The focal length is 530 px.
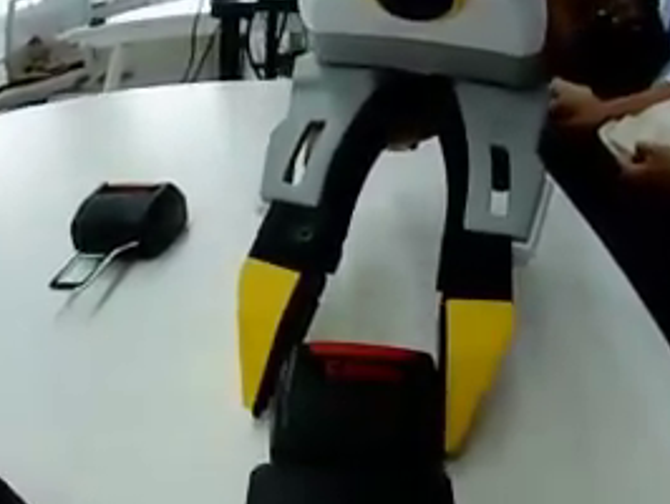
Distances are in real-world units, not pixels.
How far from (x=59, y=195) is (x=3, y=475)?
23.5 centimetres

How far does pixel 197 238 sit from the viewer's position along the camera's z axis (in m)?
0.275

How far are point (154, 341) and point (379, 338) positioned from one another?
90mm

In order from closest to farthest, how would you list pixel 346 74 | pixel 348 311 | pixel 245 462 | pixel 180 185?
pixel 245 462
pixel 346 74
pixel 348 311
pixel 180 185

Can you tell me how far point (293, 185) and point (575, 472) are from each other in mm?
140

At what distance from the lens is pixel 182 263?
0.829ft

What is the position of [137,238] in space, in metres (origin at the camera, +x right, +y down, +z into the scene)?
(-0.095, -0.011, 0.250)

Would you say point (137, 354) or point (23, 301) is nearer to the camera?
point (137, 354)

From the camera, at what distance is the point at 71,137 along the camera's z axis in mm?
451

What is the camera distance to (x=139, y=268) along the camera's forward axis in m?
0.249

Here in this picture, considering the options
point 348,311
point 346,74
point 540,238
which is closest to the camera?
point 346,74

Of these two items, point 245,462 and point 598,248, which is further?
point 598,248

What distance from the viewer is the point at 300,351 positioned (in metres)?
0.155

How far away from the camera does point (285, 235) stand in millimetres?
183

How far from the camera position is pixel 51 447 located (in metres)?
0.154

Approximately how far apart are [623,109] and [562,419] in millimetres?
982

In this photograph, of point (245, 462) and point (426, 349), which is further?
point (426, 349)

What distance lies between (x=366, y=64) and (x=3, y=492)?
0.185 metres

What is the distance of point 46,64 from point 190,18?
100.6 centimetres

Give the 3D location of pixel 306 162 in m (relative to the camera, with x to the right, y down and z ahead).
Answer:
(-0.011, -0.034, 0.199)

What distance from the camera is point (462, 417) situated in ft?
0.513

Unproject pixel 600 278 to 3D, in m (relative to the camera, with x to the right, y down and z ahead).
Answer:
(0.146, 0.006, 0.272)

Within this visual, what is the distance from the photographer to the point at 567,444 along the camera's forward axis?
16.8 centimetres
